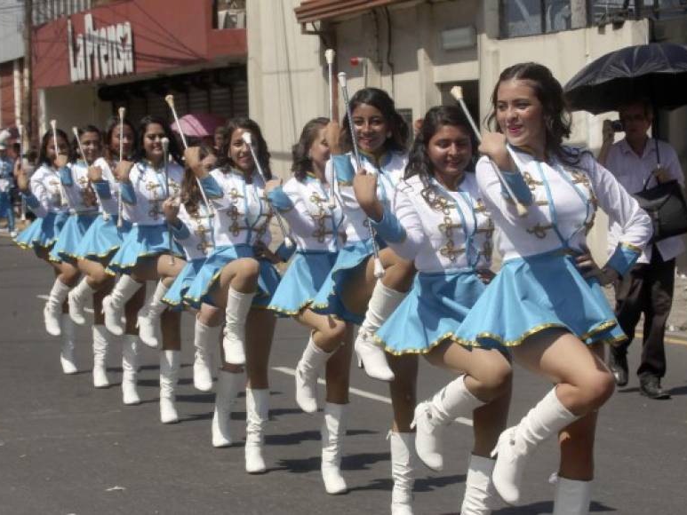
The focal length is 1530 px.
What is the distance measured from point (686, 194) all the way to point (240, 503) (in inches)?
441

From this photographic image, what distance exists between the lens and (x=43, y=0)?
4131cm

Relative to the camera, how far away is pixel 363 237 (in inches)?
293

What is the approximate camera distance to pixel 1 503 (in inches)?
291

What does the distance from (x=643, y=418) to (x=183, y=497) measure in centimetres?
328

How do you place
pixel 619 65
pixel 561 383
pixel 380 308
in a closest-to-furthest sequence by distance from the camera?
pixel 561 383, pixel 380 308, pixel 619 65

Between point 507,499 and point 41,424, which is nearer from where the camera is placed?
point 507,499

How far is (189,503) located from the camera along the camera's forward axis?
7.30m

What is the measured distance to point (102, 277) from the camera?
1127 centimetres

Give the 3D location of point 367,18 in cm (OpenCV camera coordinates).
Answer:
(38, -378, 2408)

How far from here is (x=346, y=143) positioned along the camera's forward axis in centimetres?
739

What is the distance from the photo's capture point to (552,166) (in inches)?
224

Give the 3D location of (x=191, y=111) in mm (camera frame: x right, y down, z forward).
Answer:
(-3397, -3268, 34093)

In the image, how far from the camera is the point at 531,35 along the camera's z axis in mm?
19782

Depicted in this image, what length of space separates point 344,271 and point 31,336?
292 inches

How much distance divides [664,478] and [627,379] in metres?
2.89

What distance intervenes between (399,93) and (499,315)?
18119 millimetres

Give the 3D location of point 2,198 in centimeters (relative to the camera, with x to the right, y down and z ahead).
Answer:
(-703, -122, 3140)

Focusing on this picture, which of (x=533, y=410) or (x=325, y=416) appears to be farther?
(x=325, y=416)

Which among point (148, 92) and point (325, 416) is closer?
point (325, 416)

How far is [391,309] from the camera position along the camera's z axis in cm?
697

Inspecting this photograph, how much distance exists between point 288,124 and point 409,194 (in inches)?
824

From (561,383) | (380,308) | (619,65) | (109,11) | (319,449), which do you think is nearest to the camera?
(561,383)
